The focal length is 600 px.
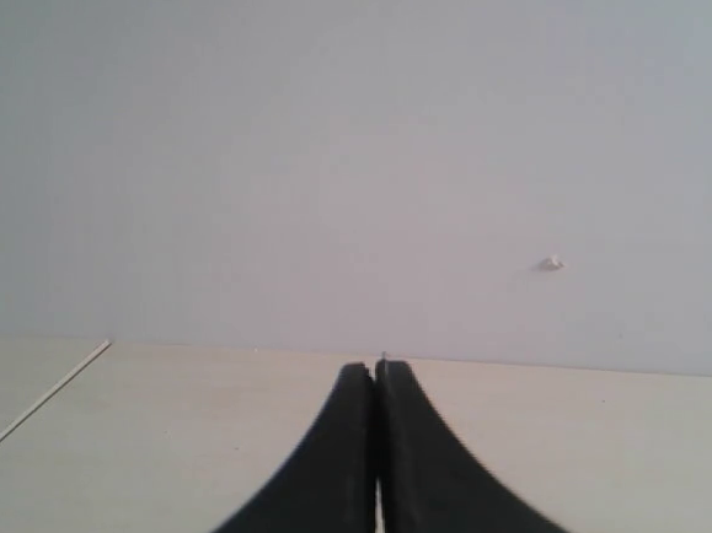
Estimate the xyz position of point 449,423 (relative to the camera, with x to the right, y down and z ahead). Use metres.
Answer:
(0.091, 0.152, 0.593)

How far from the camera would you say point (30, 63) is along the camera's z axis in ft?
2.111

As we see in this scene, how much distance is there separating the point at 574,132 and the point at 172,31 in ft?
1.374

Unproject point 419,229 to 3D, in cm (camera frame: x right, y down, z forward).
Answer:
(7.1, -4.1, 66.4)

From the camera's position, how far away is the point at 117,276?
0.732 m

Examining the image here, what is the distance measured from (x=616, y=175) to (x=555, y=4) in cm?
18.1

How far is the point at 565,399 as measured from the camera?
2.093ft

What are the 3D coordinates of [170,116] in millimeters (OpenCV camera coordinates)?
(-198, -161, 648)

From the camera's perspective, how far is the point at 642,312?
671 mm

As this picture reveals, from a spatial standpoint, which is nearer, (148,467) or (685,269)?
(148,467)

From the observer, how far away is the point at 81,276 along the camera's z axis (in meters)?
0.738

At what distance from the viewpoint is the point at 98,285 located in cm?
74.0

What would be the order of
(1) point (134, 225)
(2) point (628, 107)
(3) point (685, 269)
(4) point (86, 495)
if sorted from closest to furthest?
(4) point (86, 495)
(2) point (628, 107)
(3) point (685, 269)
(1) point (134, 225)

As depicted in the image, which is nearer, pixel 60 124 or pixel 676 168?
pixel 676 168

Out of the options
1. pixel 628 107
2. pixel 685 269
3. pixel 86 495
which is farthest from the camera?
pixel 685 269

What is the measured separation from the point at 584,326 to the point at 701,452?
0.581 feet

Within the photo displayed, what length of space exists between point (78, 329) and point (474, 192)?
51.3 centimetres

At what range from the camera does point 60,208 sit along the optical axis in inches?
27.78

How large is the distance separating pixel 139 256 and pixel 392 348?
1.043ft

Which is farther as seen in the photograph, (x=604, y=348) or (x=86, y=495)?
(x=604, y=348)

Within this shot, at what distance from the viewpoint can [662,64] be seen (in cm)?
57.1

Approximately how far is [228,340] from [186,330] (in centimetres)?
5.3

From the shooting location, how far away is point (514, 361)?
0.714 metres
